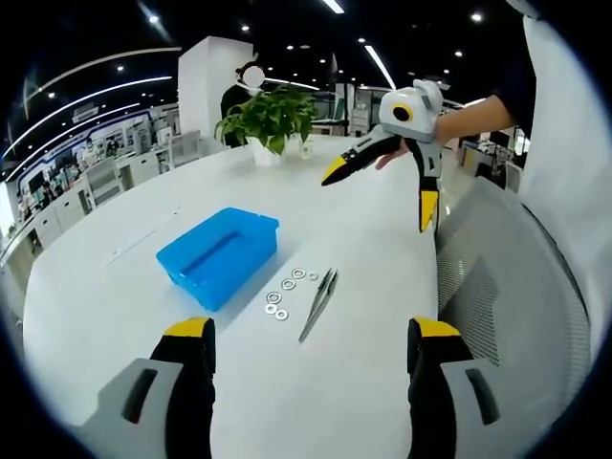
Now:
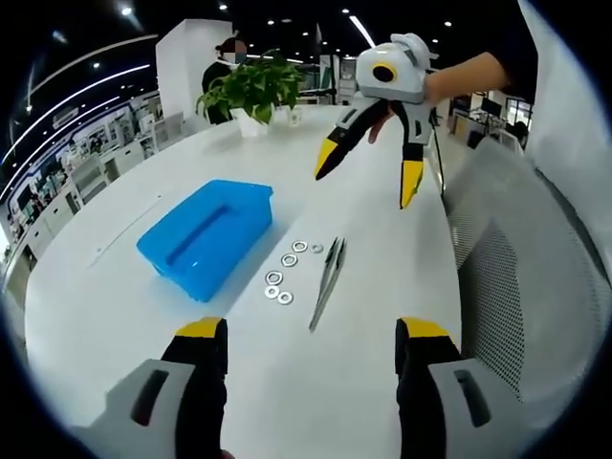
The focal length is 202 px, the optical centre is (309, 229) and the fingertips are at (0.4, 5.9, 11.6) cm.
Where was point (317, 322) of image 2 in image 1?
[306, 335]
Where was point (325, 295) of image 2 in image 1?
[315, 315]
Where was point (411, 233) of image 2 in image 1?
[402, 267]
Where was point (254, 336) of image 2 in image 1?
[252, 343]
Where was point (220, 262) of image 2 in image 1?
[230, 280]
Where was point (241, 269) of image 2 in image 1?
[247, 287]
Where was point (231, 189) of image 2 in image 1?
[243, 218]
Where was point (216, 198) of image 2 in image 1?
[229, 224]
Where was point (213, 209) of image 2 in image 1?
[226, 234]
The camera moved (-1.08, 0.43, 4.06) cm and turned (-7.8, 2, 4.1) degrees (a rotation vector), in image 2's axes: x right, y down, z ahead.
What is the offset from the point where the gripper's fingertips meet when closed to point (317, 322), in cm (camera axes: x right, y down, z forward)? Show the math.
Same point in image 1: (306, 335)
Lens distortion: too large to triangulate
Depth ~ 17.3 cm
Right of the camera ~ 0.7 cm
Down from the camera ~ 8.5 cm
From the fingertips = (right, down, depth) - fingertips = (0.7, 8.5, 17.3) - (0.4, 5.9, 11.6) = (0.3, 2.6, 5.7) cm
Between the fingers? no
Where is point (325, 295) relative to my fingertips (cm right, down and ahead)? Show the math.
Same point in image 1: (315, 315)
Lens distortion: small
With the camera's turn undone = (315, 315) rotated by (7.8, -2, -4.1) degrees = (313, 284)
Shift in x = 313 - 325 = -12 px
Pixels from centre = 313 - 309 = 4 px
Depth = (focal length * move right - pixels from centre * move ahead) / shift = (202 * (-1.08) - 4 * 4.06) / (-12) = (-218.16 - 16.24) / (-12) = -234.4 / (-12) = 19.5 cm
Right of the camera = (x - centre x) * depth / focal length = (325 - 309) * 19.5 / 202 = 1.5 cm
Down from the camera = (y - centre y) * depth / focal length = (295 - 229) * 19.5 / 202 = 6.4 cm
From the fingertips = (right, down, depth) - fingertips = (1.5, 6.4, 19.5) - (0.4, 5.9, 11.6) = (1.1, 0.5, 7.9) cm
Between the fingers? no
